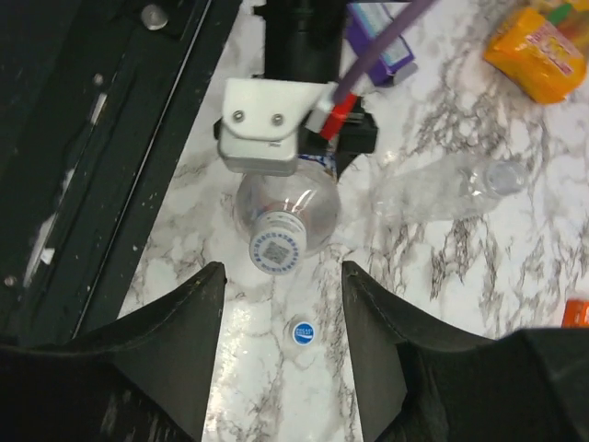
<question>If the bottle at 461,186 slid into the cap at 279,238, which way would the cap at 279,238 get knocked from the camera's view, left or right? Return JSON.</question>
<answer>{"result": "left"}</answer>
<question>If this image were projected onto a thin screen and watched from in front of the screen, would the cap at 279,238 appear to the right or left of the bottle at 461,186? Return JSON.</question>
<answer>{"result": "left"}</answer>
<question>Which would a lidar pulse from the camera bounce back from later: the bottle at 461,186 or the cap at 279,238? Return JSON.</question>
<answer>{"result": "the bottle"}</answer>
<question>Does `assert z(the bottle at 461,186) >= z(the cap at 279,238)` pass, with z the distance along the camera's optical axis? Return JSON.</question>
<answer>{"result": "yes"}</answer>
